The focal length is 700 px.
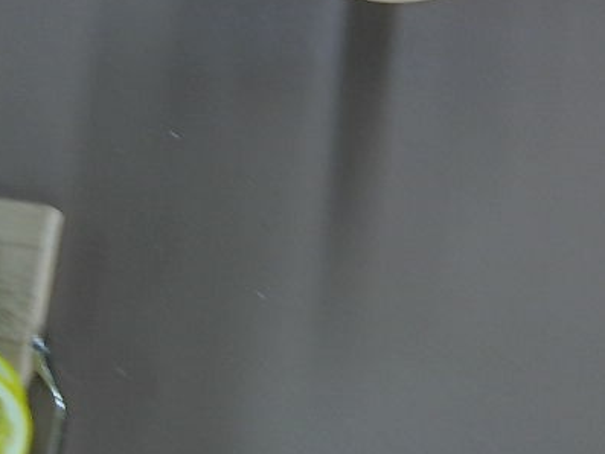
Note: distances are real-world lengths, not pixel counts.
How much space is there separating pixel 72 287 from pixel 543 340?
0.754 feet

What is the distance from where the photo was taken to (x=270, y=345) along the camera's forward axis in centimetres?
33.9

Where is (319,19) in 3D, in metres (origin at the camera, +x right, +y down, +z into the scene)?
(0.008, -0.103, 0.351)

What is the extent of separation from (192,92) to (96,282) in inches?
4.04

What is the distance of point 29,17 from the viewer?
348 mm

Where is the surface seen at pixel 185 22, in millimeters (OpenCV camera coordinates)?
(-57, -100, 349)

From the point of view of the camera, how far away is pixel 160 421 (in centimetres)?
33.6

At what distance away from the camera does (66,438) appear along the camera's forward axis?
0.335 metres

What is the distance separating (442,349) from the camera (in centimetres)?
34.1

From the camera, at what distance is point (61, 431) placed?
335 mm

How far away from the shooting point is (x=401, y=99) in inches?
13.72

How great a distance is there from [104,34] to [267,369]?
7.10 inches

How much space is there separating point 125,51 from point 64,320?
13.3cm

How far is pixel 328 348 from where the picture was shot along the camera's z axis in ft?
1.115

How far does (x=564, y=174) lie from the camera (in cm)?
34.8

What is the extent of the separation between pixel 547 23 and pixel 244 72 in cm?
15.4

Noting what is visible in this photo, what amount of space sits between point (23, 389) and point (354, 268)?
0.164 m

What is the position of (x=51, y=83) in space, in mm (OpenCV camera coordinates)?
(-120, -69, 346)
